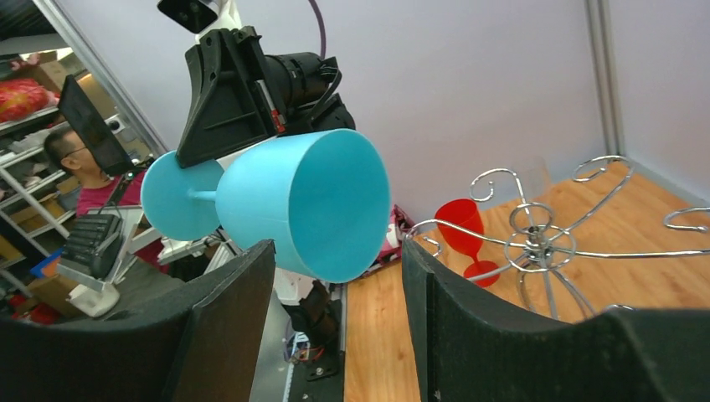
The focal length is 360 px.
[request] Is the fingertip distance to the rack @ 541,250 shorter than 0.1 m?
A: Yes
B: No
[reply] B
